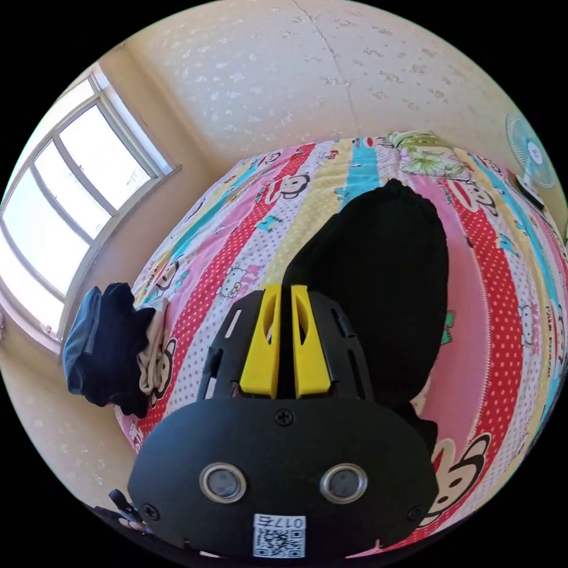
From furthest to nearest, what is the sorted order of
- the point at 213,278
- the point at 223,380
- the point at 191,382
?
the point at 213,278 > the point at 191,382 > the point at 223,380

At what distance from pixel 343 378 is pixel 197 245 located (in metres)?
0.65

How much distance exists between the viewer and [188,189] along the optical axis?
118.3cm

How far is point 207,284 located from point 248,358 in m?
0.41

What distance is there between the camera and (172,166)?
996mm

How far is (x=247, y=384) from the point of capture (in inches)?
2.34

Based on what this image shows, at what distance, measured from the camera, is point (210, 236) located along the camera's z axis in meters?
0.57

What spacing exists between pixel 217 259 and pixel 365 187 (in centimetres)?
50.1

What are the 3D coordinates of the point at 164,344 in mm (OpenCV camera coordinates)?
(-337, 154, 384)

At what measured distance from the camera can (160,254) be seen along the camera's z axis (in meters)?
0.69

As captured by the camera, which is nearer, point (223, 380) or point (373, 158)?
point (223, 380)

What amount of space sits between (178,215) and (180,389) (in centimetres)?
141.1

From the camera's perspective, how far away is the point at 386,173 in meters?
0.42

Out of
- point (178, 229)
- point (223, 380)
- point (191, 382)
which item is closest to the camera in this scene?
point (223, 380)

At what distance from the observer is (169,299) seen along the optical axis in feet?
1.55

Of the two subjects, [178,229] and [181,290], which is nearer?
[181,290]

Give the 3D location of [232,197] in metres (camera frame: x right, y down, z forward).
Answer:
(-0.246, -0.435, 0.696)

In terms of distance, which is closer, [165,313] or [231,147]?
[165,313]

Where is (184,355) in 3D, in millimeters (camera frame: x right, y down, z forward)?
(-238, 158, 339)

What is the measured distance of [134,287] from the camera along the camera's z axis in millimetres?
653

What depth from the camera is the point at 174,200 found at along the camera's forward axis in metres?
1.12

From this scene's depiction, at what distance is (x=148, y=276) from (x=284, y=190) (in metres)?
0.71

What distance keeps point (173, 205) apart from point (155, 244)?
1.217 feet
